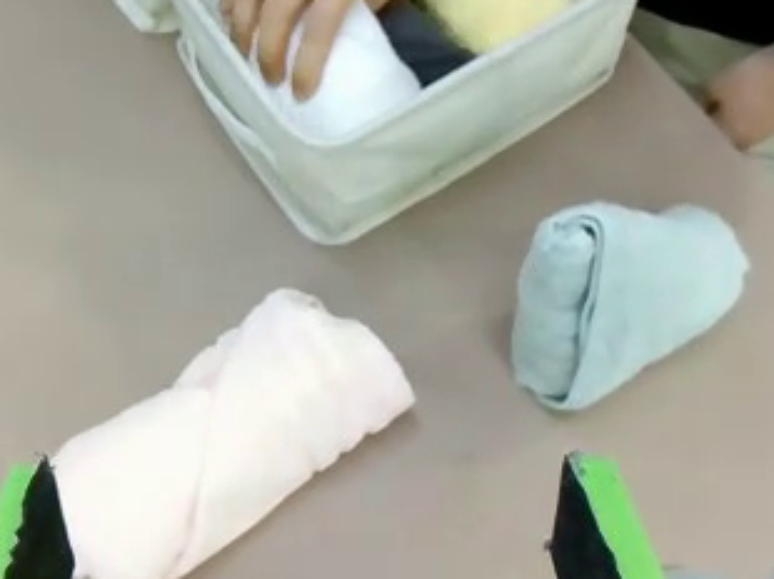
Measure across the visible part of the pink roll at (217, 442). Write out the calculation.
Physical span ≈ 9.4 cm
Endpoints: (175, 384), (269, 513)
Apparent span = sqrt((269 - 175)^2 + (513 - 384)^2) = 160 px
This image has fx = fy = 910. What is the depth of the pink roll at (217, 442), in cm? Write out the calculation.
Distance from the camera = focal length * physical span / apparent span = 910 * 9.4 / 160 = 53.5 cm
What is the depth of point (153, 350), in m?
0.602
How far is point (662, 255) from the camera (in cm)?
48.8
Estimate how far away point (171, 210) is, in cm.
64.5
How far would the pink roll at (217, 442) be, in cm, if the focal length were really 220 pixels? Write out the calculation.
Distance from the camera = focal length * physical span / apparent span = 220 * 9.4 / 160 = 12.9 cm
